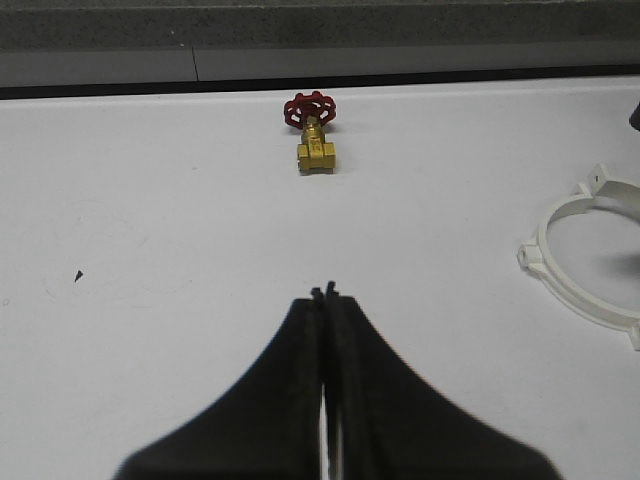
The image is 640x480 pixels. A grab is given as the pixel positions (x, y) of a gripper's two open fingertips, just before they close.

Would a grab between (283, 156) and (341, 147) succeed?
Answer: Yes

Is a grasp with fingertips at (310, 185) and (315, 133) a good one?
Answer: No

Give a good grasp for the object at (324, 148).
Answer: [[278, 145], [342, 127]]

